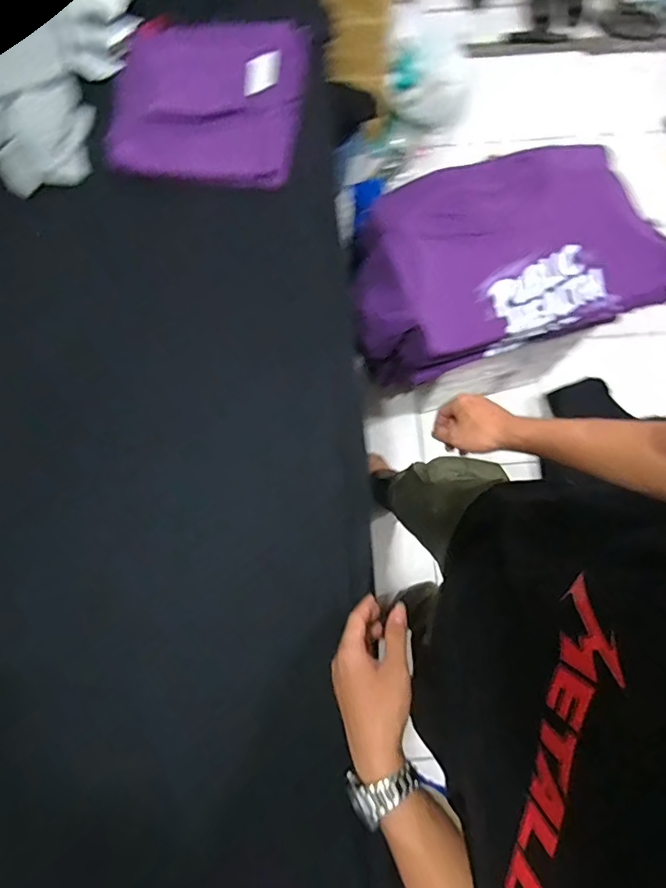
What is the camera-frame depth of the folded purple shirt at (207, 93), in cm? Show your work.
Edge pixels: (112, 103), (303, 103)
Physical size across the line of sight: about 29.9 cm
Size in pixels = 303 - 112 = 191 px
Focal length: about 480 px
Distance from the camera = focal length * physical size / size in pixels = 480 * 29.9 / 191 = 75.1 cm
